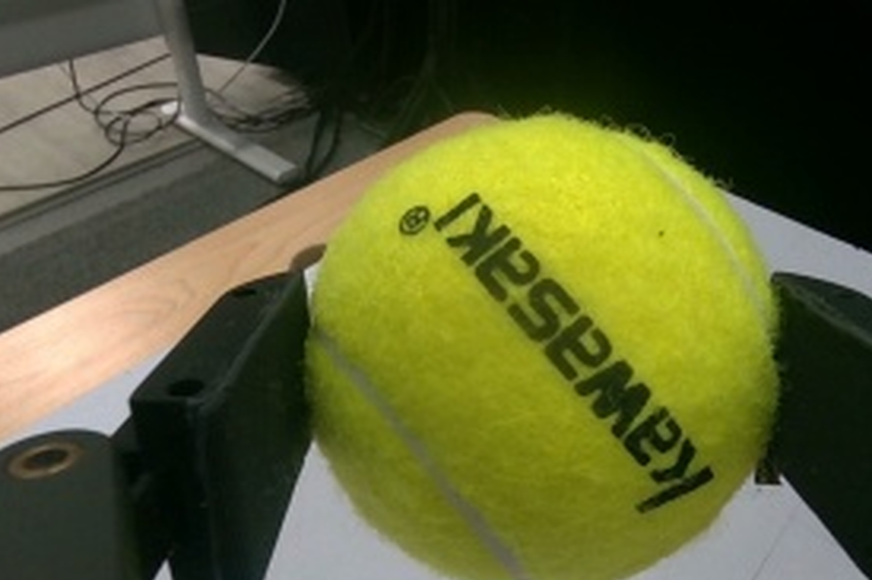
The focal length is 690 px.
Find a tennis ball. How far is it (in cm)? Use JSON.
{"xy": [540, 369], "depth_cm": 8.8}
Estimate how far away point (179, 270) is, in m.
0.446
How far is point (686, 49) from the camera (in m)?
1.113
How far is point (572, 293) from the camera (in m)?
0.087
